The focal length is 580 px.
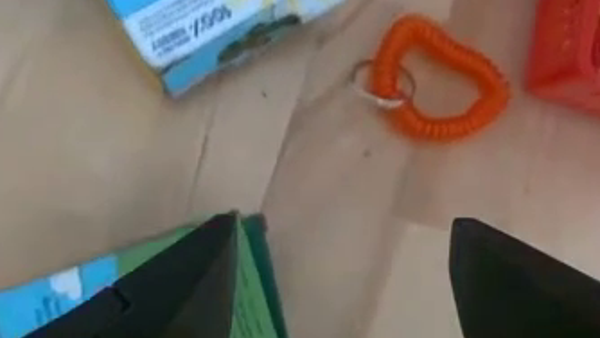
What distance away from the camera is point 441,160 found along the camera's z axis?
0.731 ft

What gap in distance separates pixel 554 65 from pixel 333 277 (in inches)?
4.17

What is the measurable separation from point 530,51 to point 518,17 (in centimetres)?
1.5

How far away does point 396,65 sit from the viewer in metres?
0.216

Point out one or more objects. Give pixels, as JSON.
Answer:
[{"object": "orange coiled band", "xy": [439, 78]}]

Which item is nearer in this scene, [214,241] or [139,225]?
[214,241]

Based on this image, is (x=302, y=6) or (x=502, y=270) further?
(x=302, y=6)

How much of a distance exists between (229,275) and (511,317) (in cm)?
4.3

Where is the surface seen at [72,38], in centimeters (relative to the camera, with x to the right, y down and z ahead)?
(-8.1, -4.6, 20.5)

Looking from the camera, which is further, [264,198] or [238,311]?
[264,198]

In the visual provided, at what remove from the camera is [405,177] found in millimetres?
220

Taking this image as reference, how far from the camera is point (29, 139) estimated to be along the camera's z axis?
7.85 inches

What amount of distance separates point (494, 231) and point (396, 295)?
0.395 ft

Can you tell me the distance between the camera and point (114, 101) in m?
0.205

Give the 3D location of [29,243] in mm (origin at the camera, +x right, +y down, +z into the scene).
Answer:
(-90, 25, 196)

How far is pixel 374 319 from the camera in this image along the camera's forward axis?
21.2cm

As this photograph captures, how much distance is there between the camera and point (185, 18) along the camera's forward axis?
18.5cm

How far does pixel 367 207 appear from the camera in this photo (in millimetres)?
216
